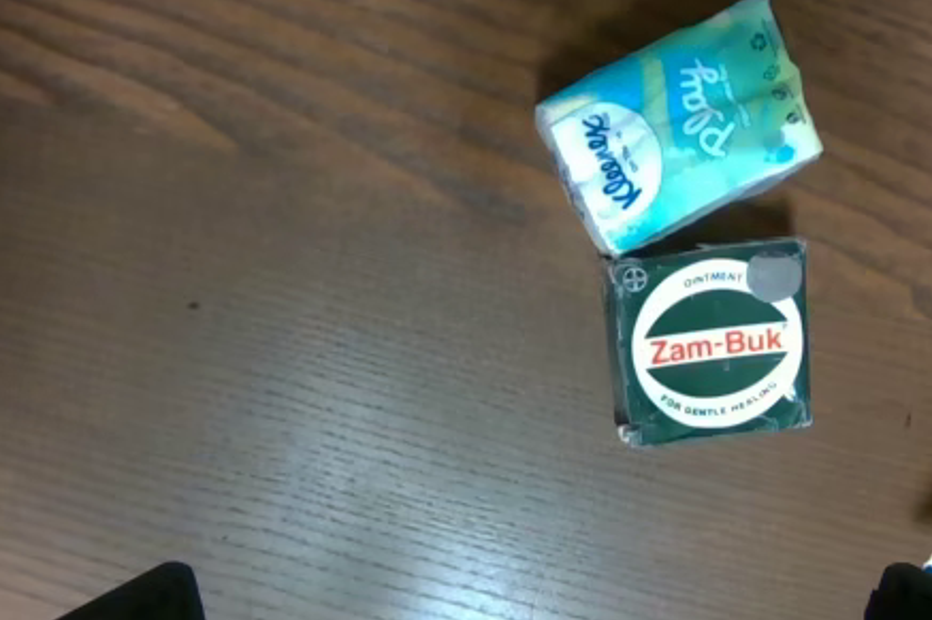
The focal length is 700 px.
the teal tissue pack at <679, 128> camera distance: 8.0 inches.
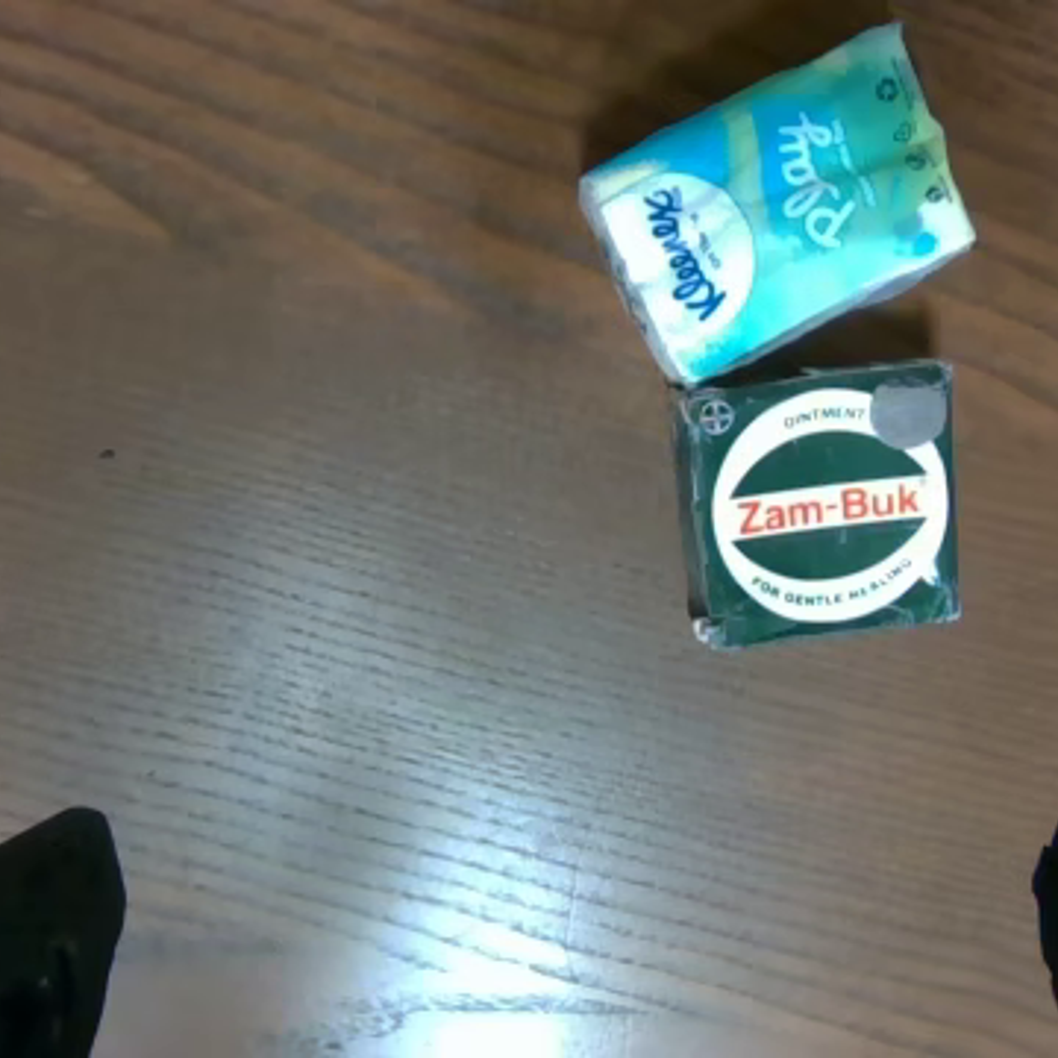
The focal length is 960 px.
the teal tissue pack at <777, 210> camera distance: 8.0 inches.
